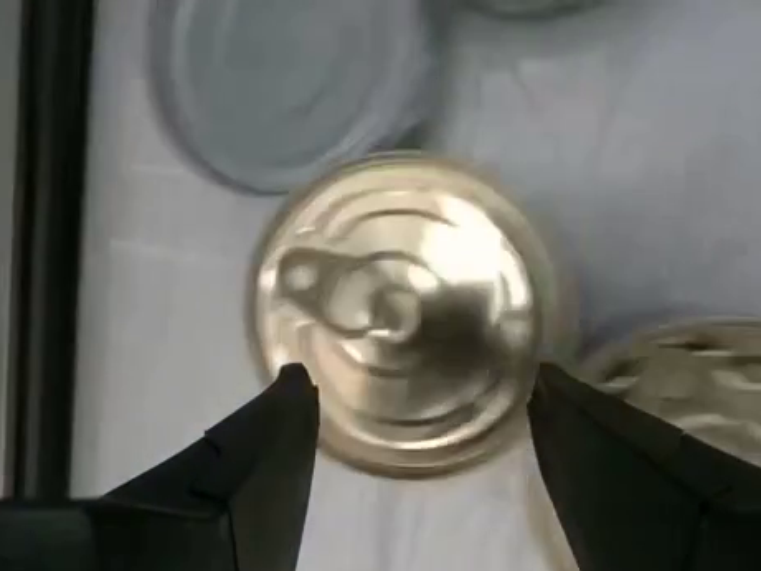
In the camera on the hand, the silver-lidded can near 286,83 is how much up or down from the gripper center line? Measure in m.
Looks like 0.062 metres up.
In the camera on the hand, the gold-lidded can near 401,314 is how much up or down from the gripper center line? Measure in m.
Looks like 0.009 metres up.
Looking down from my wrist, is the silver-lidded can near 286,83 off to my left?
yes
The silver-lidded can near 286,83: still ahead of the fingertips after they advance 0.1 metres in the direction they face?
no
how much do we shift the wrist sideways to center the fingers on the gold-lidded can near 401,314
Measure in m.
Should be 0.003 metres to the left.
How far from the camera would you say the gold-lidded can near 401,314 is? Measure in m.
Maybe 0.128 metres.
